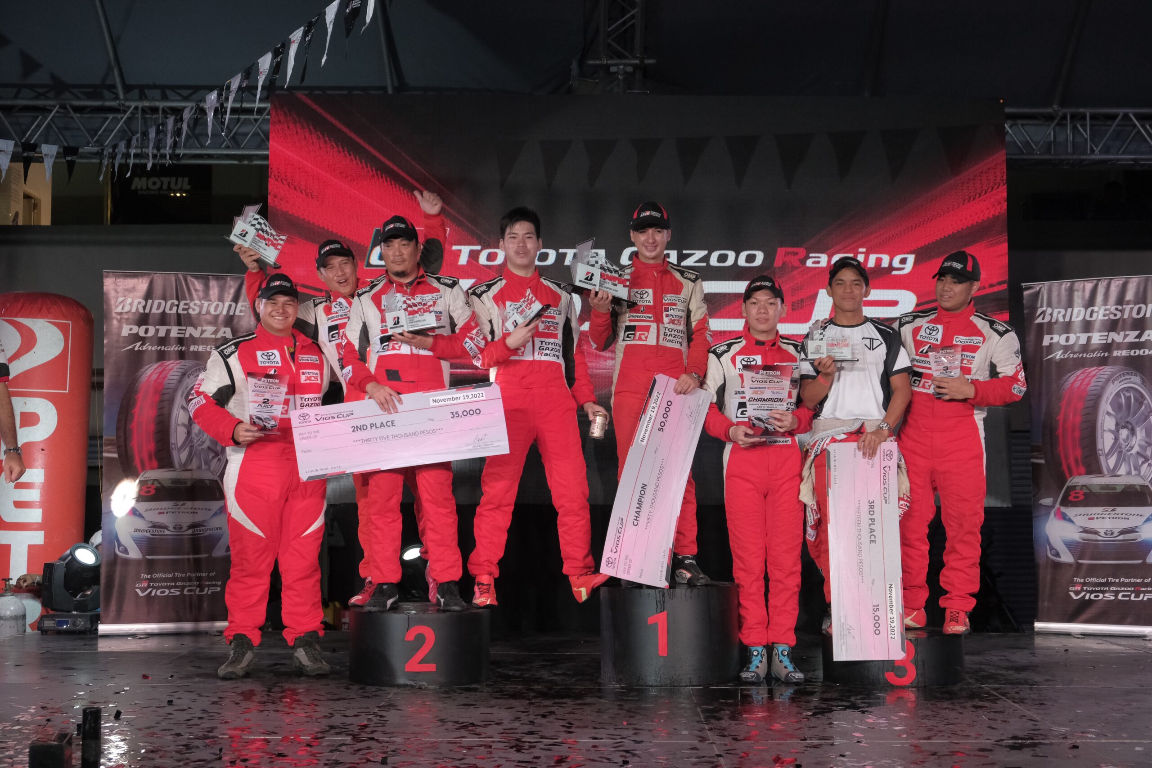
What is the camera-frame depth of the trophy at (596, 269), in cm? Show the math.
Opposite edges: (571, 260), (629, 277)
Real size parallel to the image plane ≈ 26.3 cm
Size in pixels = √((629 − 571)² + (277 − 260)²) = 60 px
Focal length ≈ 1440 px
Depth = focal length × real size ÷ size in pixels = 1440 × 26.3 ÷ 60 = 631.2 cm
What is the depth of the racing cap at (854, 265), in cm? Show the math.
Opposite edges: (828, 277), (869, 277)
Real size parallel to the image plane ≈ 18.3 cm
Size in pixels = 869 − 828 = 41 px
Depth = focal length × real size ÷ size in pixels = 1440 × 18.3 ÷ 41 = 642.7 cm
